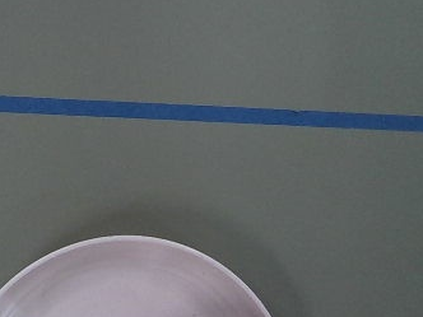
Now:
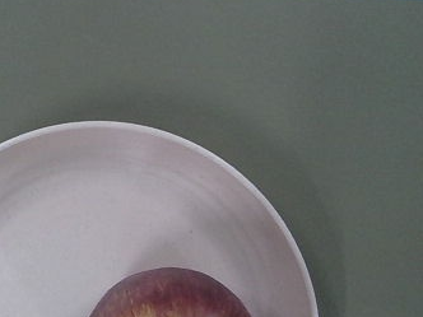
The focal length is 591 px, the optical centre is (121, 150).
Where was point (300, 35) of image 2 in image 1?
[278, 158]
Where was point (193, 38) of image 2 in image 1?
[195, 161]
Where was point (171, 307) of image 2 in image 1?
out of view
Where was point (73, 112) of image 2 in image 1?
[100, 220]
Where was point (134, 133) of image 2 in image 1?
[153, 243]
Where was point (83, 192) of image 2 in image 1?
[110, 286]
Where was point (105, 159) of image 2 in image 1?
[128, 260]
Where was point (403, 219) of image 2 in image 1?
[358, 302]
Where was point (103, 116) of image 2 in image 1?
[125, 223]
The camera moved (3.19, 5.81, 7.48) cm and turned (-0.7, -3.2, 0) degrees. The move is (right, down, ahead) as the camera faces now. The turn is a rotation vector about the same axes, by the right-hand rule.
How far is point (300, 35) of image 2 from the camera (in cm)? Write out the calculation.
Same point in image 1: (278, 158)
Lens distortion: small
Without the rotation = (278, 158) rotated by (0.7, 3.2, 0) degrees = (314, 151)
Shift in y = 151 − 35 = 116 px
Pixels from centre = 151 − 150 = 1 px
Depth = (focal length × move down − pixels from centre × move ahead) / shift = (591 × 5.81 − 1 × 7.48) / 116 = (3433.71 − 7.48) / 116 = 3426.23 / 116 = 29.5 cm
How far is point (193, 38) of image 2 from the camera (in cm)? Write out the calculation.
Same point in image 1: (195, 161)
Lens distortion: small
Without the rotation = (195, 161) rotated by (0.7, 3.2, 0) degrees = (229, 154)
Shift in y = 154 − 38 = 116 px
Pixels from centre = 154 − 150 = 4 px
Depth = (focal length × move down − pixels from centre × move ahead) / shift = (591 × 5.81 − 4 × 7.48) / 116 = (3433.71 − 29.92) / 116 = 3403.79 / 116 = 29.3 cm
